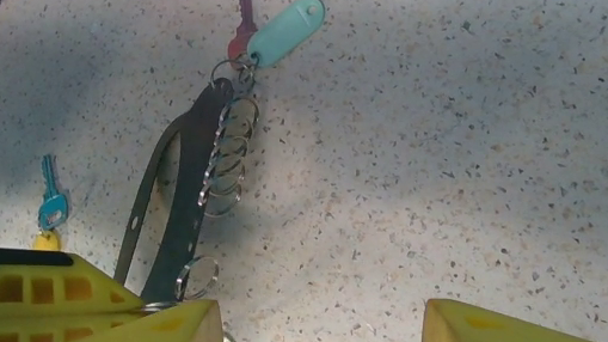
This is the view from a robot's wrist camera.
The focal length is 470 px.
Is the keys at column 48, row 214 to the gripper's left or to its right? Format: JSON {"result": "left"}
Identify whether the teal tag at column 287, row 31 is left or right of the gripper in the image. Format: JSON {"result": "left"}
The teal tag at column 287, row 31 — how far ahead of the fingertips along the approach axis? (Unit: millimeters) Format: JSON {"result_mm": 187}
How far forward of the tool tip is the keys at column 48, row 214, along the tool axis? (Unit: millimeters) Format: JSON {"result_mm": 187}
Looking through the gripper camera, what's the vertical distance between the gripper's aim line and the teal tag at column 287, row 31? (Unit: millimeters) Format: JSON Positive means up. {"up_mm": 17}
